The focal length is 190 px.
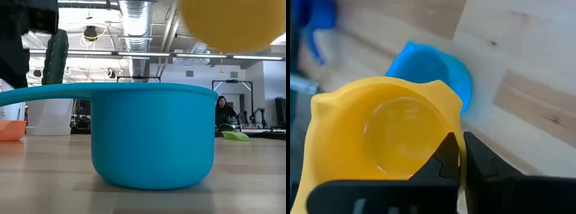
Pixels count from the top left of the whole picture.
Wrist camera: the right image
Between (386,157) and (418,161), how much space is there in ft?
0.07

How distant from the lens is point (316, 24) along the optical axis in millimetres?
341

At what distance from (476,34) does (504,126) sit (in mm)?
99

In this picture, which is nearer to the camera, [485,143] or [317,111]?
[317,111]

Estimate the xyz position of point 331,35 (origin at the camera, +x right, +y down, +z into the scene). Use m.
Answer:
(-0.185, -0.132, 0.359)

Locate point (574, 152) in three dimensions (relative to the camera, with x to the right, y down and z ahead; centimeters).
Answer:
(12.0, 3.8, 15.9)

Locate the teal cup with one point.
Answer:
(435, 68)

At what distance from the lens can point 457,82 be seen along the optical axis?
187 mm

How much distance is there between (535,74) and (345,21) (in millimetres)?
310

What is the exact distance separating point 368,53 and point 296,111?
0.31 metres

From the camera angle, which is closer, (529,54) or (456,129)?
(456,129)

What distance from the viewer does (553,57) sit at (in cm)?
16.2

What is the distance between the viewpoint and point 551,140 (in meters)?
0.17

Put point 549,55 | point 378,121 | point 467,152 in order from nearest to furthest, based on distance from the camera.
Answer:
point 467,152 → point 378,121 → point 549,55

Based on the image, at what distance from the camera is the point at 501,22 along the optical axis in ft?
0.60

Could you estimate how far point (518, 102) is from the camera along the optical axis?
0.598 ft

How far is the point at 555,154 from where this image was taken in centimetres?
16.8

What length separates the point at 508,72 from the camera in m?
0.18
